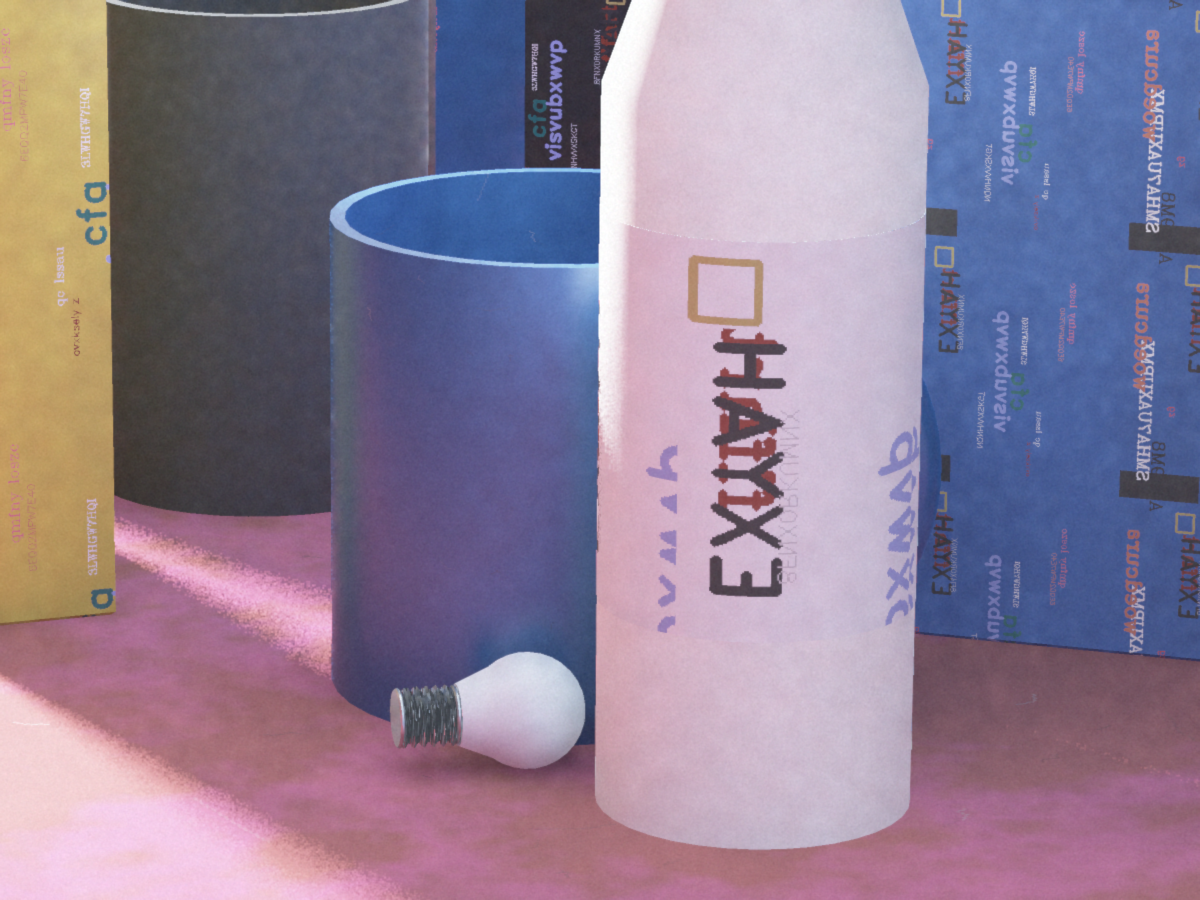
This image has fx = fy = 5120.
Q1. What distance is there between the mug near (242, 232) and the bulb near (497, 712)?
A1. Roughly 20.0 cm

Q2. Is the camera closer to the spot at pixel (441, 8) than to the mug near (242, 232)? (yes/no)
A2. No

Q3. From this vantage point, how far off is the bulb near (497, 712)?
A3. Roughly 97.8 cm

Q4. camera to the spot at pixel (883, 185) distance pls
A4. Roughly 92.2 cm

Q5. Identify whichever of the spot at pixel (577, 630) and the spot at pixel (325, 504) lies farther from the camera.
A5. The spot at pixel (325, 504)

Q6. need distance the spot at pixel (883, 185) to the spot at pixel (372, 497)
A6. Roughly 14.1 cm

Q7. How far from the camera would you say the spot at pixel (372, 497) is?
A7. Roughly 100.9 cm

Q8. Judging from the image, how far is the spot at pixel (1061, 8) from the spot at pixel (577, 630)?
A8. Roughly 16.2 cm

